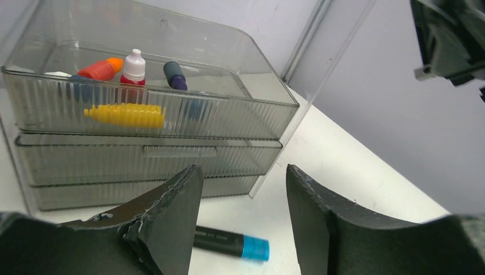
Exchanging the orange cap located at column 115, row 61 with the blue-capped marker located at column 245, row 246, does the orange cap located at column 115, row 61 travel toward the image's right or left side? right
In a copy of this image mirrored left-to-right, is the blue-capped marker located at column 245, row 246 to the right or left of the orange cap located at column 115, row 61? left
Sweeping upward from the bottom border of the picture, would the blue-capped marker located at column 245, row 246 be reached after the orange cap located at column 115, row 61? no
Trimming the image upward from its lower edge, which of the blue-capped marker located at column 245, row 246 or the orange cap located at column 115, row 61 is the first to be trimmed off? the blue-capped marker
